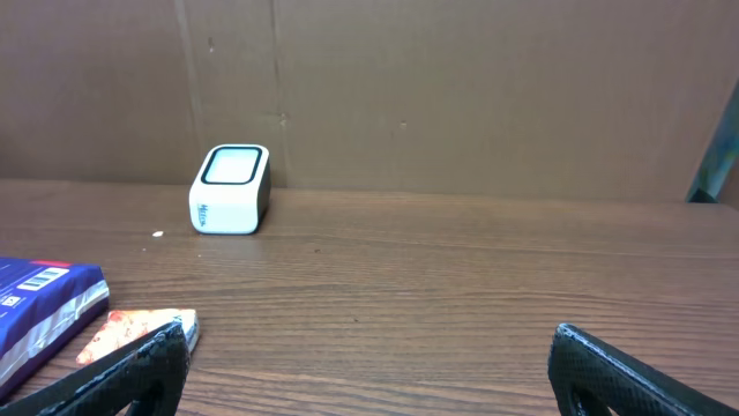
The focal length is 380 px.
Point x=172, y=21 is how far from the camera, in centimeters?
About 55.1 cm.
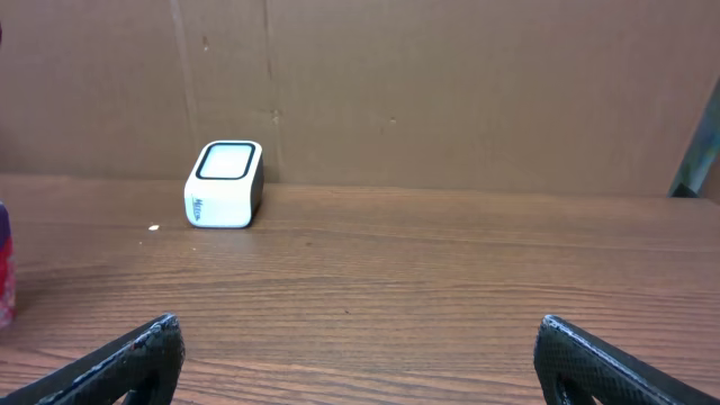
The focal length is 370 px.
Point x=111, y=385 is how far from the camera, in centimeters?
About 6.9 cm.
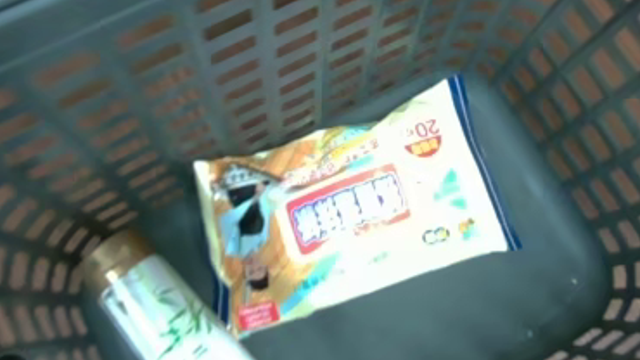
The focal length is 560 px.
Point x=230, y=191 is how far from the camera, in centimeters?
About 38.3 cm.
